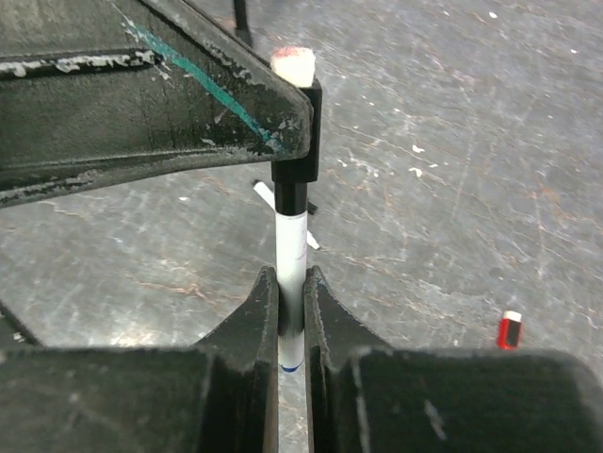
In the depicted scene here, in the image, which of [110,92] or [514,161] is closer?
[110,92]

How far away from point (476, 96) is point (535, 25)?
0.427ft

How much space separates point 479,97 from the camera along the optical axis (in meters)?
0.42

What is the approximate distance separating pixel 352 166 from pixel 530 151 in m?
0.18

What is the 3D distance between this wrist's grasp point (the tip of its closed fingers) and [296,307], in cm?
4.7

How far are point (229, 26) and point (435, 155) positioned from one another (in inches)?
9.73

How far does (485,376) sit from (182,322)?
324 millimetres

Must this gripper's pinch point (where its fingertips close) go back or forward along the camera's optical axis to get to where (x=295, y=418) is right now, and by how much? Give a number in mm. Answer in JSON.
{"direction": "back", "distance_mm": 57}

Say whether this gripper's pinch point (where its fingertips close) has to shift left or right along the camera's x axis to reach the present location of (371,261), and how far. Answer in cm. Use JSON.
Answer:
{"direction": "right", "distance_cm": 6.4}

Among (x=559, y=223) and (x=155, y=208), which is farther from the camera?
(x=559, y=223)

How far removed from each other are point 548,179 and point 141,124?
1.382ft

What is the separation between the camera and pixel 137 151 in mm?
87

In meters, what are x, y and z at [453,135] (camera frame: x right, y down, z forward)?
(0.151, -0.090, 0.406)

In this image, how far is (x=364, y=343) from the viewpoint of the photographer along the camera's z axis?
0.08 m

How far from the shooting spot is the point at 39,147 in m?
0.08

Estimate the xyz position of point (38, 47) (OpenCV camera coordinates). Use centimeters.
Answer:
(-4.8, -3.3, 7.4)

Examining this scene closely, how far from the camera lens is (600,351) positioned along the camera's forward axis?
35.5 cm

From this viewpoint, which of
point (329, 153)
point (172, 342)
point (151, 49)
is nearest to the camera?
point (151, 49)

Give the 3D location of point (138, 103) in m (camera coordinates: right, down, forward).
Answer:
(-0.033, -0.025, 0.082)

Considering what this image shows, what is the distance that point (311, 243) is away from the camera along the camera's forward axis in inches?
14.03

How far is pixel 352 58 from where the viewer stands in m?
0.42

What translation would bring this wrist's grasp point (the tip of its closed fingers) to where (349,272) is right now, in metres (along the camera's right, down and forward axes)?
(0.044, 0.022, 0.205)

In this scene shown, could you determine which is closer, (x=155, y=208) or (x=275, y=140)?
(x=275, y=140)

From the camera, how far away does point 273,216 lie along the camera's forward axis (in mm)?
363

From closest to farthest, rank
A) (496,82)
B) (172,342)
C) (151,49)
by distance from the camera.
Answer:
(151,49) → (172,342) → (496,82)

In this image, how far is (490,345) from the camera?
34.7cm
